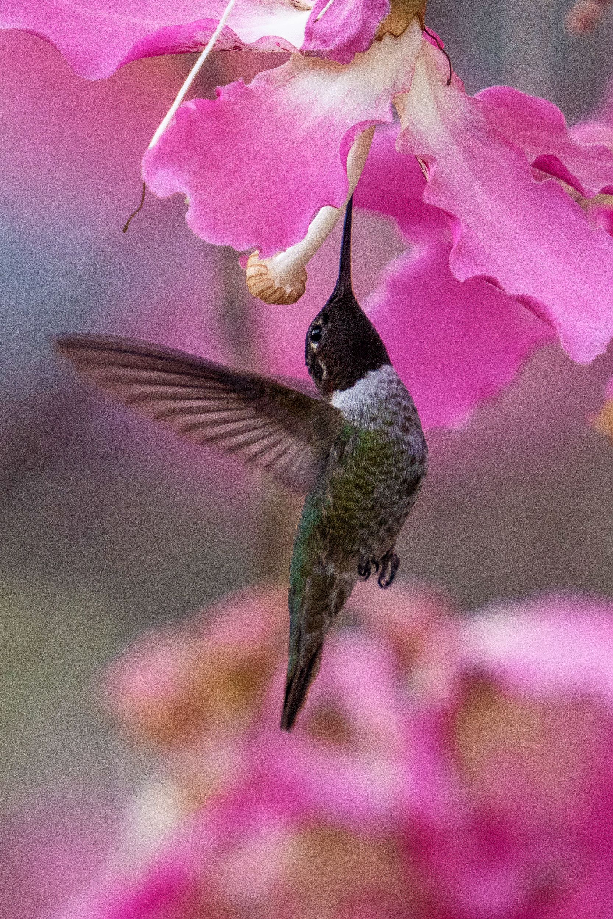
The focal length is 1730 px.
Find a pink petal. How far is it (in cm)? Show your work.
Position in the image: (276, 144)
Opposite edges: (163, 197), (420, 42)
Size in pixels = √((420 - 163)² + (197 - 42)²) = 300 px
Real size ≈ 5.0 cm
Distance = focal length × real size / size in pixels = 1730 × 5.0 / 300 = 28.8 cm
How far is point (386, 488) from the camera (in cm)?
34.9
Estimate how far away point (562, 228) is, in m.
0.299
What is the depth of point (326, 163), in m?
0.289
